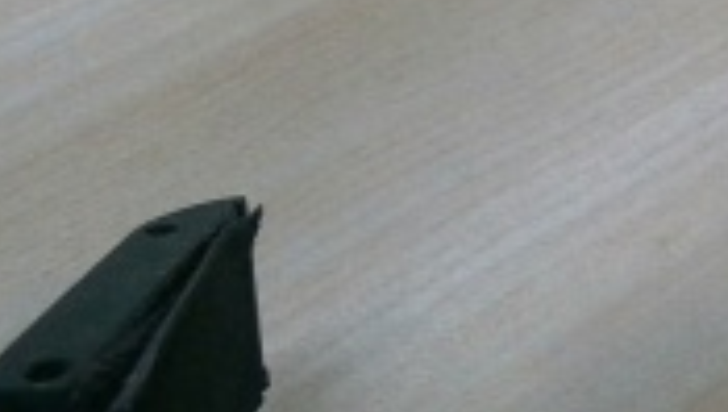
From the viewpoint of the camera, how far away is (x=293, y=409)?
0.118m

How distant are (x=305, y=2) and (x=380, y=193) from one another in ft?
0.118

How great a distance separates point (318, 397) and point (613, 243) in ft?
0.149

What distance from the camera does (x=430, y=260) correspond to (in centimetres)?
12.6

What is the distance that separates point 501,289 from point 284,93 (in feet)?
0.145

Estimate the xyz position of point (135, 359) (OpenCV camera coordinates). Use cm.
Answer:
(-1.7, 1.1, 7.2)

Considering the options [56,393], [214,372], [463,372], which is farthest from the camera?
[463,372]

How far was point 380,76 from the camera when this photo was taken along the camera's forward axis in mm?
139

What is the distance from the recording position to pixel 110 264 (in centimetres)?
8.1

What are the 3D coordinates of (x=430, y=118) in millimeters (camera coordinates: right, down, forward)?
(10, -13, 135)

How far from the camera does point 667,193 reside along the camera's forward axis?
12.8 centimetres

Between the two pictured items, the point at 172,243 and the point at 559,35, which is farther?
the point at 559,35

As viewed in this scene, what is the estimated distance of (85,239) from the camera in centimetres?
13.0

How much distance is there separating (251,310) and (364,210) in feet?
0.122

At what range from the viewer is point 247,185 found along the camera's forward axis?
0.434 feet

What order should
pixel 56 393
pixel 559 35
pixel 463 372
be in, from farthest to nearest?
pixel 559 35 → pixel 463 372 → pixel 56 393

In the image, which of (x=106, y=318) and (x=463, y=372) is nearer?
(x=106, y=318)

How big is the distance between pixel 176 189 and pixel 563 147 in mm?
56

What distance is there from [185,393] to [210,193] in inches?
2.23

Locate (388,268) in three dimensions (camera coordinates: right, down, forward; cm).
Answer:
(0.4, 0.9, 12.5)

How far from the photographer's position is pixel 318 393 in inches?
4.67

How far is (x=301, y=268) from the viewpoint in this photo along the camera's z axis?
126mm

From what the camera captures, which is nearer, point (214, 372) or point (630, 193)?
point (214, 372)
